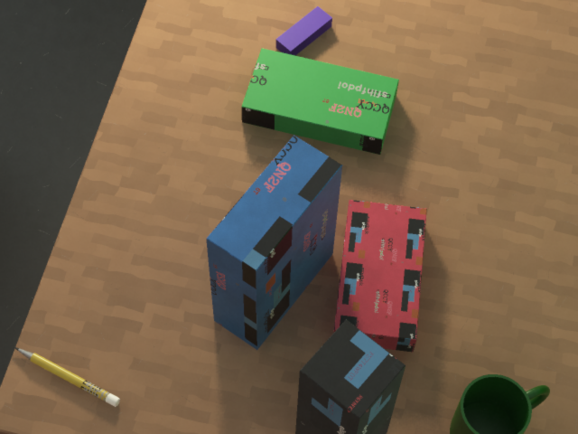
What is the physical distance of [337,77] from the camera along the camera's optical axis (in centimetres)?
151.7

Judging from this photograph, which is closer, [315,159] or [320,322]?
[315,159]

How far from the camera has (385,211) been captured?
56.14 inches

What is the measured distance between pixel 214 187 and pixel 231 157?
48mm

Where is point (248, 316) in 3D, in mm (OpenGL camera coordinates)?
(-44, -109, -1311)

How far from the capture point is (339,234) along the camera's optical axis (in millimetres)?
1452

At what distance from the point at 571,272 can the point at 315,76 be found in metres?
0.397

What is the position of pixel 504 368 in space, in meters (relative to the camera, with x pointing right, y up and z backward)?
(0.246, -0.173, -1.374)

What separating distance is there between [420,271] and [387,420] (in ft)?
0.629

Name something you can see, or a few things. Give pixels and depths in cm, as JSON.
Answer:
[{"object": "pen", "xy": [70, 377], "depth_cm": 134.8}]

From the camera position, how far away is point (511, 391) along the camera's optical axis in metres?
1.293

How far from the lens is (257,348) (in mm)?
1376

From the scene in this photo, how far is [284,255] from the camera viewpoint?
1.253 meters

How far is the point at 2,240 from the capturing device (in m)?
2.454

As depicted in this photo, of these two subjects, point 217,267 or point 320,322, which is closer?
point 217,267

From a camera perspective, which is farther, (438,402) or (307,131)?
(307,131)

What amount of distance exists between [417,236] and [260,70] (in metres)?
0.301

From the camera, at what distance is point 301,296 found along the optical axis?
1.412 m
